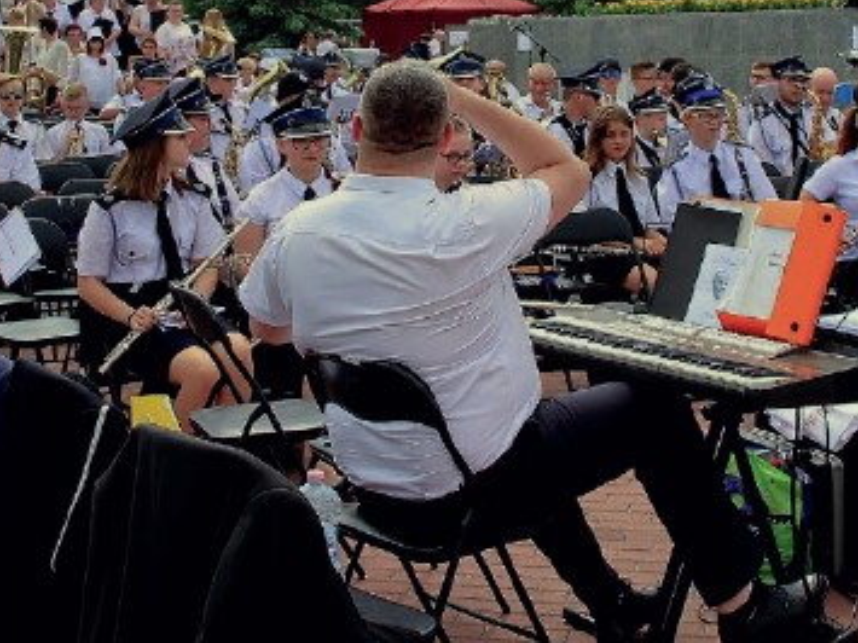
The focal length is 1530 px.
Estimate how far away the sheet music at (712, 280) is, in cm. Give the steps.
Endpoints: (726, 245), (701, 326)
Real span ~ 27.4 cm
Apparent span = sqrt((726 - 701)**2 + (326 - 245)**2) = 85 px
Distance from the camera = focal length * real span / apparent span = 1530 * 27.4 / 85 = 493.2 cm
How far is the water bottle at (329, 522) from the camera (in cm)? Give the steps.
Endpoints: (303, 483), (341, 570)
Real span ~ 29.5 cm
Apparent span = sqrt((341 - 303)**2 + (570 - 483)**2) = 95 px
Distance from the camera = focal length * real span / apparent span = 1530 * 29.5 / 95 = 475.1 cm
